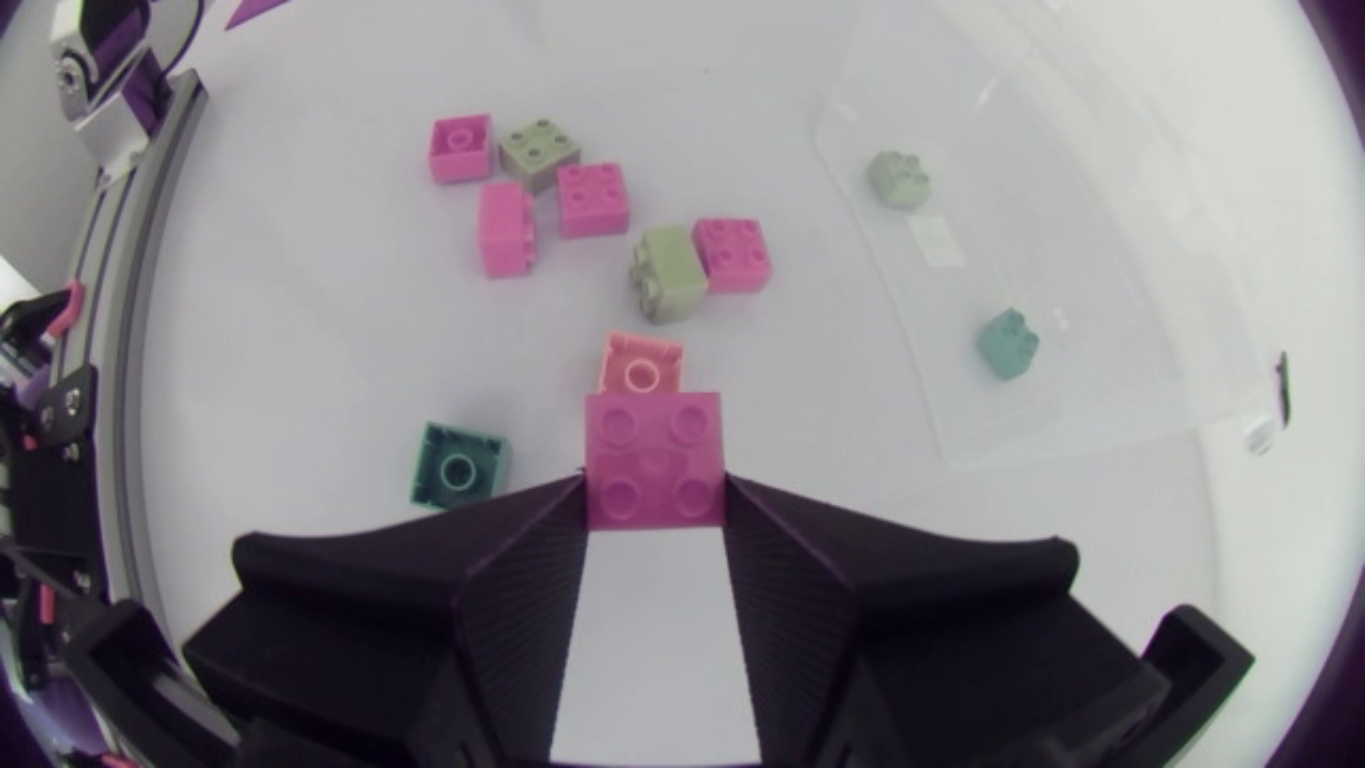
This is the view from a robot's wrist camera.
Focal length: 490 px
Query: Depth from the camera, the red brick at <653, 457> as reference: is the orange brick at <638, 365> farther or closer?
Result: Farther.
Query: Would the red brick at <653, 457> be too wide to fit between fingers spread 2 in apart? Return a boolean.
Result: False
